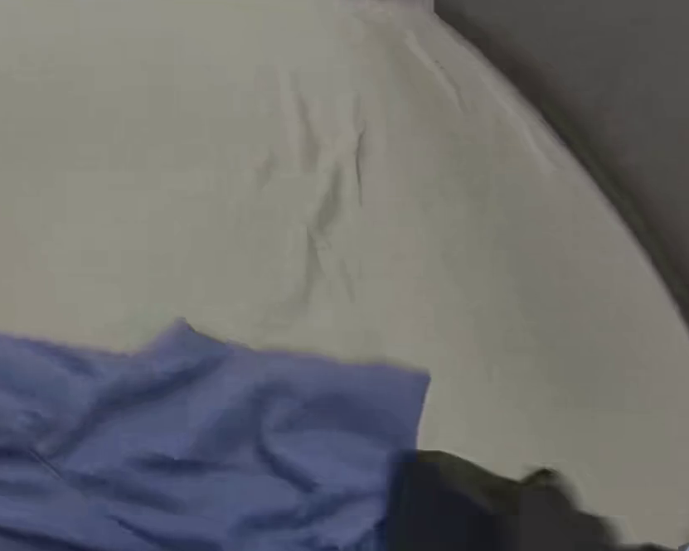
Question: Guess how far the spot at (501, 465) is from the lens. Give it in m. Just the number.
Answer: 0.329

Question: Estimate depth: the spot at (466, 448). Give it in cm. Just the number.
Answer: 33.1

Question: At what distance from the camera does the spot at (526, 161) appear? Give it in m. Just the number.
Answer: 0.647

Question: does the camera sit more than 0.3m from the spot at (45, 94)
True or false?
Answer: true

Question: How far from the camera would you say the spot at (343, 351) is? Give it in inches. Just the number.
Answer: 14.1

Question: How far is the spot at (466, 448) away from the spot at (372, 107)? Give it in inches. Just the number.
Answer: 18.7

